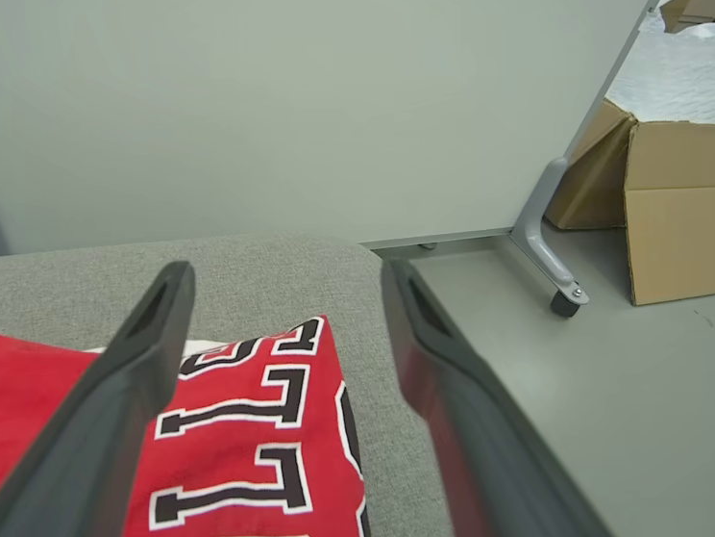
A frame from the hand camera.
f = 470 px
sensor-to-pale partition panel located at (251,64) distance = 51.8 centimeters
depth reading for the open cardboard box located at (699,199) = 111.5 centimeters
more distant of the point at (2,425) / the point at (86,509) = the point at (2,425)
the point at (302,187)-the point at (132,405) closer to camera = the point at (132,405)
